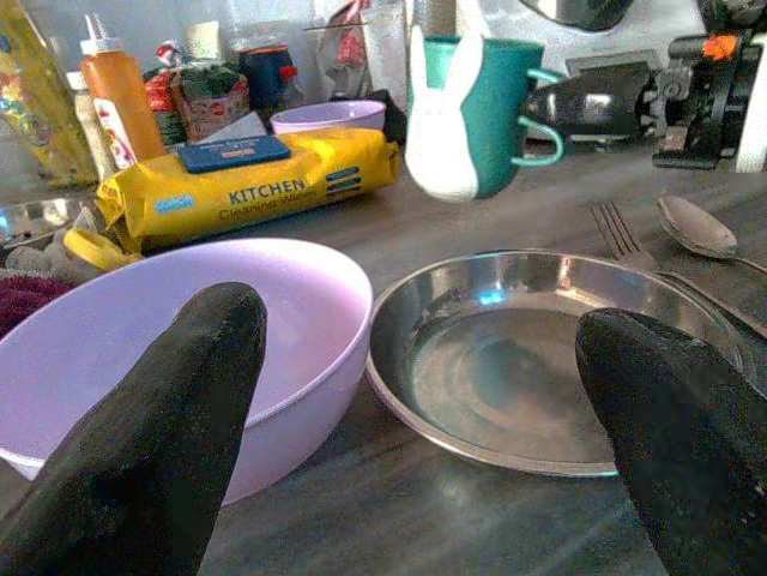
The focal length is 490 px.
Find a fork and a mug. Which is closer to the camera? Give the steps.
Fork: at (624, 245), depth ≈ 28.6 cm
Mug: at (472, 81), depth ≈ 25.4 cm
Compare the depths: 25.4 < 28.6
Closer to the camera: mug
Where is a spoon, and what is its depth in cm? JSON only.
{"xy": [688, 225], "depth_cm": 29.5}
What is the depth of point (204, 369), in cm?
6.9
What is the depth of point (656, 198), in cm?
34.9
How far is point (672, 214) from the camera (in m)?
0.309
